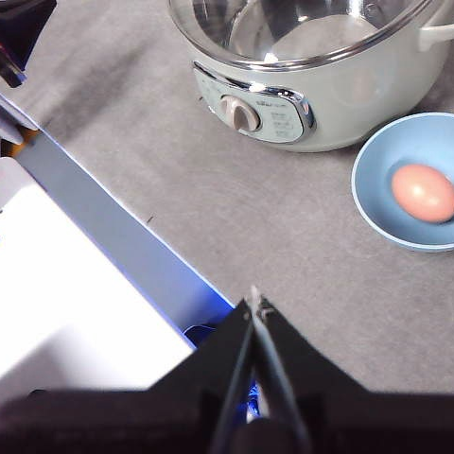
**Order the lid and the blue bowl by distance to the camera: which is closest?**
The blue bowl.

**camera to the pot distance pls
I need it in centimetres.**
31.6 cm.

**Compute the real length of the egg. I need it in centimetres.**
5.8 cm.

